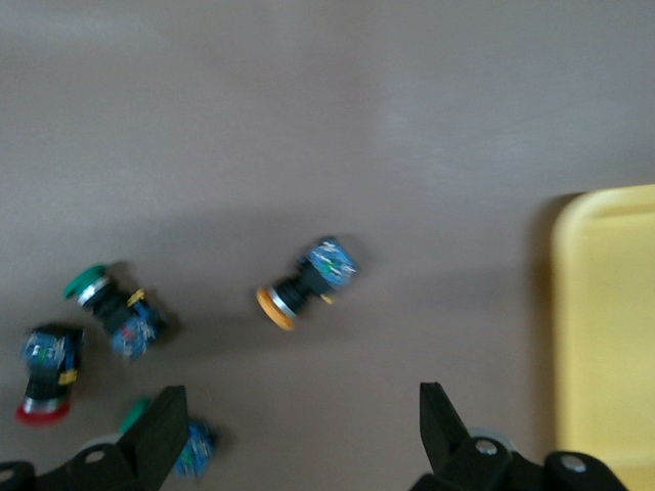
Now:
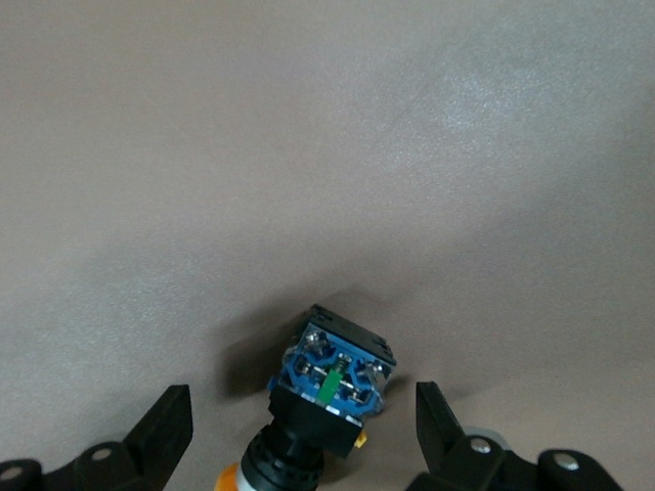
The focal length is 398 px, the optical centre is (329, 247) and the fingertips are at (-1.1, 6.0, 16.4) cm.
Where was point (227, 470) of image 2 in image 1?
[264, 288]
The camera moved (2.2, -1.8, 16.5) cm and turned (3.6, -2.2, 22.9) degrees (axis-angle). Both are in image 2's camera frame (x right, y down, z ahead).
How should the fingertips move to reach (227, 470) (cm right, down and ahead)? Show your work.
Same point in image 1: (264, 288)
Lens distortion: small
With the camera's turn undone = (264, 288) rotated by (-3.6, 2.2, -22.9) degrees = (305, 332)
Shift in y = 332 − 470 = -138 px
Pixels from centre = 332 − 247 = 85 px
Depth = (focal length × move down − pixels from centre × move ahead) ÷ shift = (398 × (-1.8) − 85 × 16.5) ÷ (-138) = (-716.4 − 1402.5) ÷ (-138) = -2118.9 ÷ (-138) = 15.4 cm
Right of the camera = (x − centre x) × depth ÷ focal length = (227 − 329) × 15.4 ÷ 398 = -3.9 cm
Down from the camera = (y − centre y) × depth ÷ focal length = (470 − 247) × 15.4 ÷ 398 = 8.6 cm
From the fingertips = (right, down, depth) − fingertips = (-3.9, 8.6, 15.4) − (-1.1, 6.0, 16.4) = (-2.8, 2.6, -1.0) cm
Between the fingers? no
